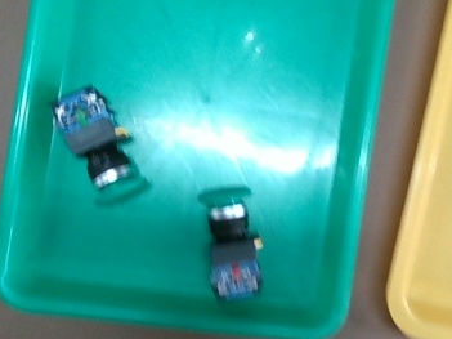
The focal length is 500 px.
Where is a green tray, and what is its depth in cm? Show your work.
Pixel: (220, 3)
Opposite edges: (22, 73), (373, 126)
Span in the image = √((373 − 22)² + (126 − 73)²) = 355 px
Actual span ≈ 25.0 cm
Distance from the camera = focal length × actual span ÷ span in the image = 500 × 25.0 ÷ 355 = 35.2 cm
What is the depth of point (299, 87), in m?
0.388
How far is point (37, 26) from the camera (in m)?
0.339
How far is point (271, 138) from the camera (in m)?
0.385
